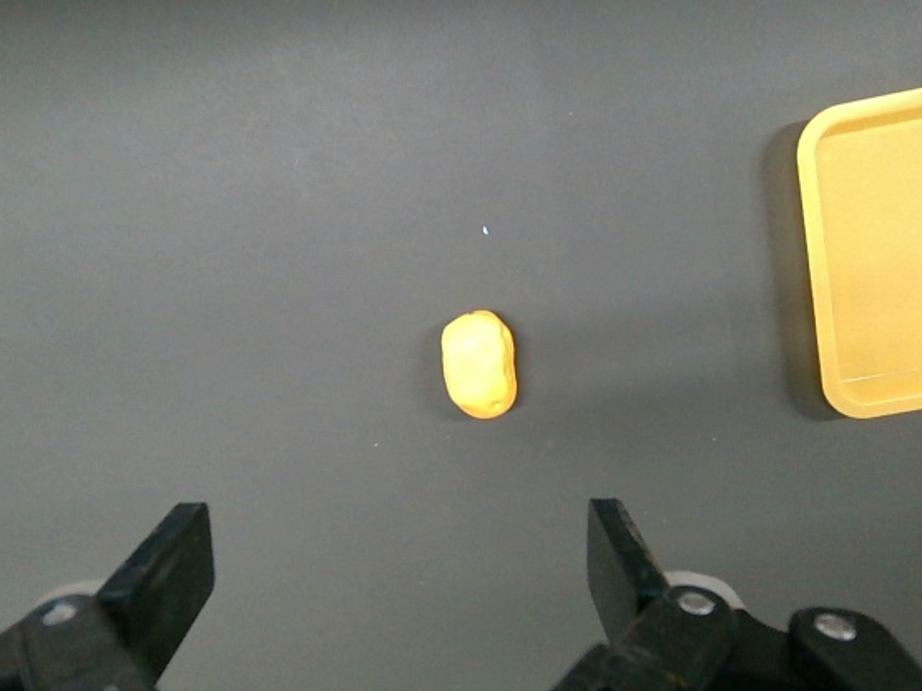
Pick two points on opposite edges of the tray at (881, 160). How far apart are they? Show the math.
True span ~ 26.1 cm
Edge pixels: (882, 97), (882, 414)
Span in pixels = 414 - 97 = 317 px
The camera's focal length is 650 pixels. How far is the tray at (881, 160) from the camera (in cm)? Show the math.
Depth = focal length * true span / span in pixels = 650 * 26.1 / 317 = 53.5 cm
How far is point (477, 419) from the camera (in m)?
0.583
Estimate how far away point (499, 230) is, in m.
0.558
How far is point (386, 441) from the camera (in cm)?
58.9
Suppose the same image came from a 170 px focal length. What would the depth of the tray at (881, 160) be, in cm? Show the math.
Depth = focal length * true span / span in pixels = 170 * 26.1 / 317 = 14.0 cm
